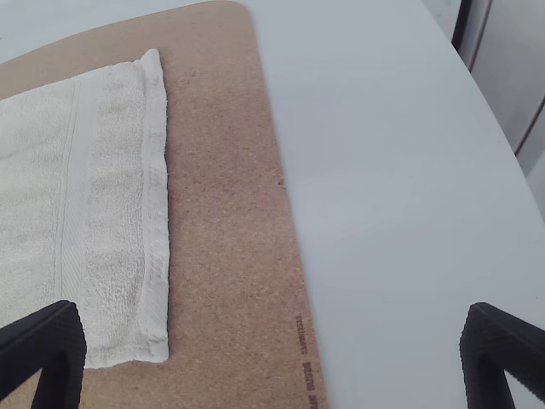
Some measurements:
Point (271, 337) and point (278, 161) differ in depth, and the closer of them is point (271, 337).
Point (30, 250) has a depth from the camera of 0.298 meters.
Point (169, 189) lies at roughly 0.322 meters from the camera.
